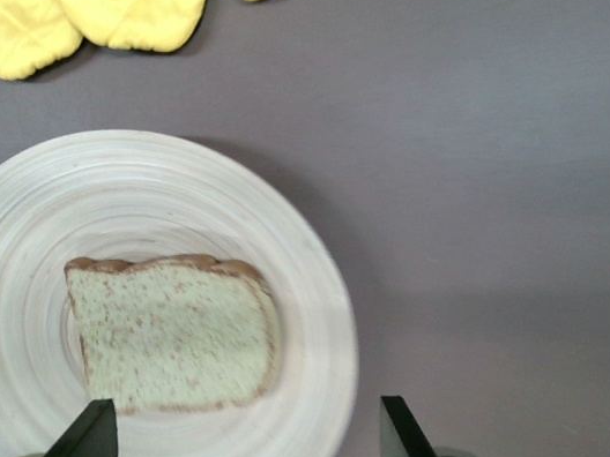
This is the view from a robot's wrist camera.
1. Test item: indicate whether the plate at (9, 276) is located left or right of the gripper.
left
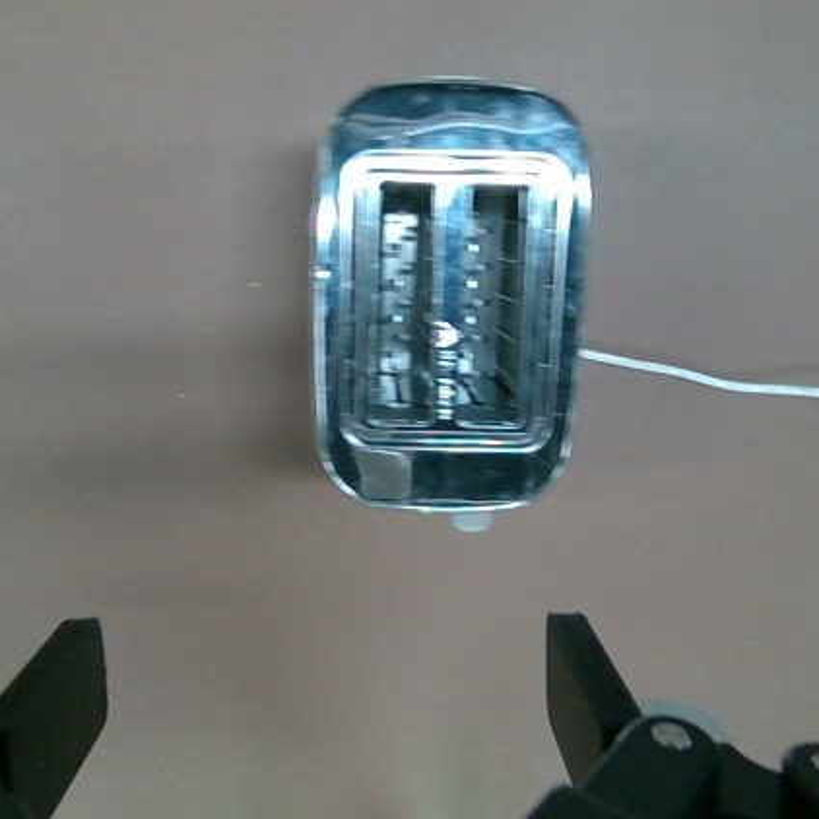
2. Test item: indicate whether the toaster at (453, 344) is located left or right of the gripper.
right
